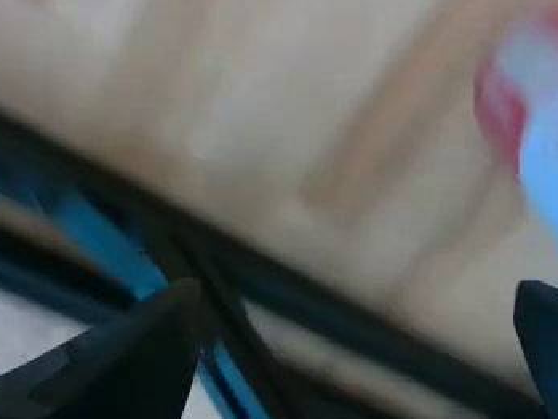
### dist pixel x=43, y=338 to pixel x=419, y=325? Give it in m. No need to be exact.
approximately 0.19 m

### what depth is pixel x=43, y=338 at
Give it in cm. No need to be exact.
approximately 27 cm

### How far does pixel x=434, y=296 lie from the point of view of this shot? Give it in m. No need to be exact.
approximately 0.25 m

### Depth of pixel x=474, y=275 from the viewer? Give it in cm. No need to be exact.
approximately 25 cm

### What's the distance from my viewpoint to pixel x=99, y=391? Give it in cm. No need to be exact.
approximately 7 cm

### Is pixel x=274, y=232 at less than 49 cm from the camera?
yes

